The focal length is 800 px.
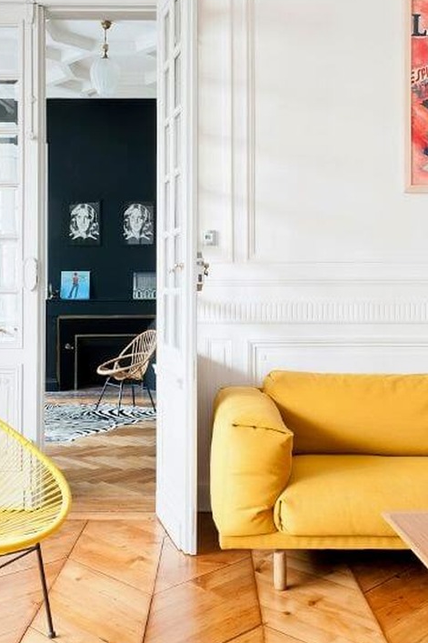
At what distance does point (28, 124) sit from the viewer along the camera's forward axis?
3755 millimetres

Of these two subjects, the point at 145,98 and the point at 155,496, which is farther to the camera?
the point at 145,98

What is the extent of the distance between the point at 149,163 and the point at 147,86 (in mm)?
750

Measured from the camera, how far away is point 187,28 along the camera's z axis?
3102 mm

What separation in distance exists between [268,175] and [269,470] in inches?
57.9

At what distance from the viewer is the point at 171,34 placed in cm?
344

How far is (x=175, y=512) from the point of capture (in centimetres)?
340

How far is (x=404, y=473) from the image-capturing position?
297 cm

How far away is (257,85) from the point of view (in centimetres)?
367

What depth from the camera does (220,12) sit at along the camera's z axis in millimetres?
3650

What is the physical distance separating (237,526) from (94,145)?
572 centimetres

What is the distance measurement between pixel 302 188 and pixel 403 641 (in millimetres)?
1976

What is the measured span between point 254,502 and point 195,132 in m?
1.42

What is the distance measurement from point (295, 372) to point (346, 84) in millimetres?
1366

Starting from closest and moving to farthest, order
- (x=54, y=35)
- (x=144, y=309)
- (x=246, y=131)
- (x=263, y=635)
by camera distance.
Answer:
(x=263, y=635)
(x=246, y=131)
(x=54, y=35)
(x=144, y=309)

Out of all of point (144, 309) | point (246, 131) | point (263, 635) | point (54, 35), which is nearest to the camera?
point (263, 635)

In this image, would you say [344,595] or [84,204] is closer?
[344,595]

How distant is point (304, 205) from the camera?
12.2 ft

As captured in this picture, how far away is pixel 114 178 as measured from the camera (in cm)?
788

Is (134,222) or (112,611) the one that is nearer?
(112,611)

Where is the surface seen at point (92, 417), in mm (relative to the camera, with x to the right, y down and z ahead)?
(-942, 737, 6291)

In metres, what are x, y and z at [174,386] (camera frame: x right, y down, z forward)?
(-0.17, 0.27, 3.43)

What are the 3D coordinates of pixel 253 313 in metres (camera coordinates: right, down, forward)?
(0.19, -0.04, 3.73)
